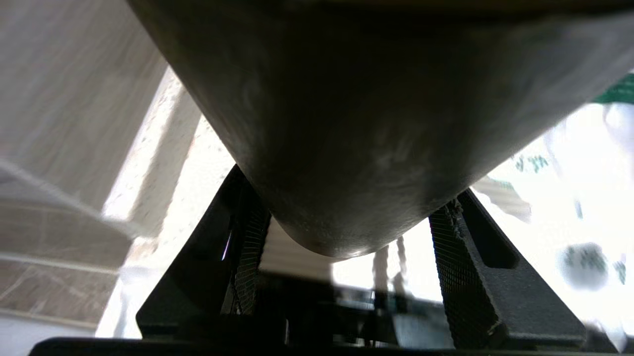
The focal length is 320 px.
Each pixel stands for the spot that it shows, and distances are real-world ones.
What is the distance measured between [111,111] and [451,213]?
0.647ft

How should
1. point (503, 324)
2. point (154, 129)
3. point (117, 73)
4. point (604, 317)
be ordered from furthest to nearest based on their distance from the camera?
point (154, 129) > point (117, 73) > point (604, 317) > point (503, 324)

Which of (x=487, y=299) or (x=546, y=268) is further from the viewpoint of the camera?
(x=546, y=268)

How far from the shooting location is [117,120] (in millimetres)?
198

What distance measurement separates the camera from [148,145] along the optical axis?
21.9cm

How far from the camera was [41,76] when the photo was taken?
0.145 metres

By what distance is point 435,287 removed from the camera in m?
0.151

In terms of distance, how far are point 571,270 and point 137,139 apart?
0.260m

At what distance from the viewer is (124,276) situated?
0.213m

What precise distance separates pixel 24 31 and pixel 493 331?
0.202 meters

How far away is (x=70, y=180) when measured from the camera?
16.7 cm

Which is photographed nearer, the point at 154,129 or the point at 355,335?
the point at 355,335

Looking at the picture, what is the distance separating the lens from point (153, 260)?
22.2 cm

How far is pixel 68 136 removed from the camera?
16.3 cm

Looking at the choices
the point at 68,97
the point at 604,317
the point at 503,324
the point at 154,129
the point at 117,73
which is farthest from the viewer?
the point at 154,129

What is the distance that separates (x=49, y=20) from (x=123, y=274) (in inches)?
6.04

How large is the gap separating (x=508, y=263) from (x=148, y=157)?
8.45 inches

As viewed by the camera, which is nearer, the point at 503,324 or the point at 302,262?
the point at 503,324

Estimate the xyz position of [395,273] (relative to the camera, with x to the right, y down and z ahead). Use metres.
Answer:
(0.038, 0.045, 0.154)

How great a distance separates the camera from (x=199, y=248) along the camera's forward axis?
8.5 cm

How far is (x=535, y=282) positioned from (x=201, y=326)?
0.256 ft

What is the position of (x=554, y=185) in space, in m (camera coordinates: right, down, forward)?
(0.127, 0.003, 0.168)

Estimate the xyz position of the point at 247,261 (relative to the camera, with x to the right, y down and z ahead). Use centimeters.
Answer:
(-2.1, 2.4, 9.5)
